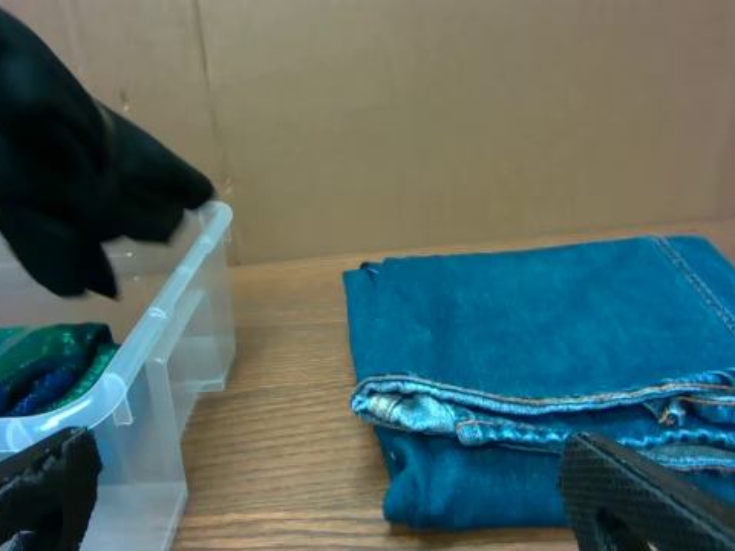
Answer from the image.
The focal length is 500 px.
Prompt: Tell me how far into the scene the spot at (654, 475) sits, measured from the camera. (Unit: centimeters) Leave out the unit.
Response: 7.5

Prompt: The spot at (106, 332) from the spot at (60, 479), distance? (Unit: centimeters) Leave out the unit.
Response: 39.0

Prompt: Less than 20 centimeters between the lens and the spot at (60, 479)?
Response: Yes.

